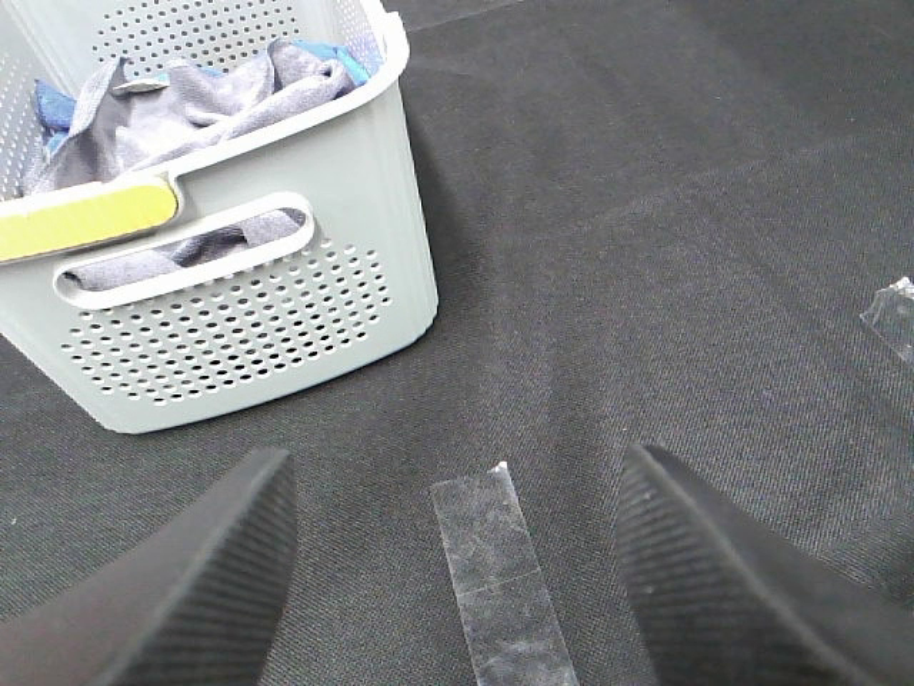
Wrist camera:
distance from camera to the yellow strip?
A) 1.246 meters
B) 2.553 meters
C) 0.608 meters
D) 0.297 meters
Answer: D
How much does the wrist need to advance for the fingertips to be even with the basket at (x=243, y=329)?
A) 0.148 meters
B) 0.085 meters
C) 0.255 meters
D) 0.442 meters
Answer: C
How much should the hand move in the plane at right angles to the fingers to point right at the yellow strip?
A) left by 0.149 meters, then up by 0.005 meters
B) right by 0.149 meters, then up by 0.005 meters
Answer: A
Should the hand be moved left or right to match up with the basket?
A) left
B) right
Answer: A
